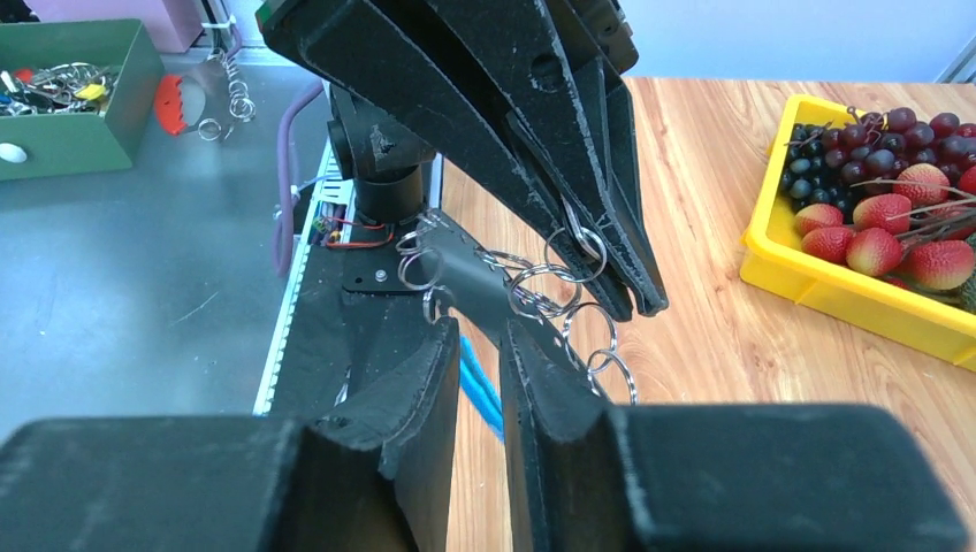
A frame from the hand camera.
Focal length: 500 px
Compared with the jaws, is the yellow tray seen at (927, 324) on the left or the right? Reply in plain English.
Answer: Right, judging by the image.
Looking down the gripper's axis, how far ahead of the tips is the yellow tray? Reply in plain English.
Answer: Still 13.7 cm.
